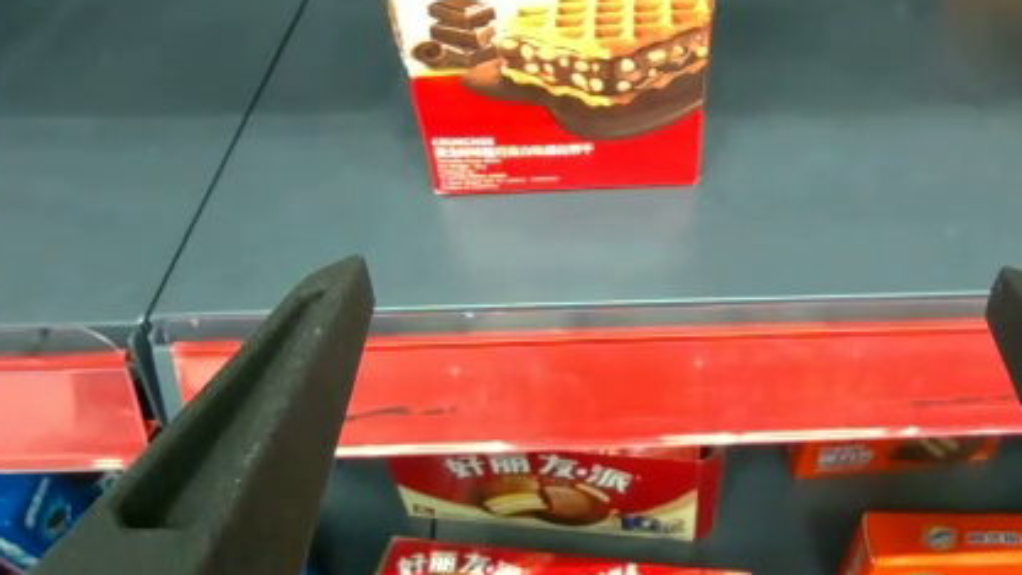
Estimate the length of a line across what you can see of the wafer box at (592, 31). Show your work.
Actual span ≈ 9.2 cm
Endpoints: (394, 31), (711, 31)
Span in the image = 711 - 394 = 317 px
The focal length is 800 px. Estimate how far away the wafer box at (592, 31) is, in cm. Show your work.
Distance = focal length × actual span / span in the image = 800 × 9.2 / 317 = 23.2 cm
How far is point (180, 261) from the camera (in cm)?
25.0
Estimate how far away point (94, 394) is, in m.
0.230
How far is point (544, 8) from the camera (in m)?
0.226
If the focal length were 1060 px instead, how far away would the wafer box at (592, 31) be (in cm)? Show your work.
Distance = focal length × actual span / span in the image = 1060 × 9.2 / 317 = 30.8 cm
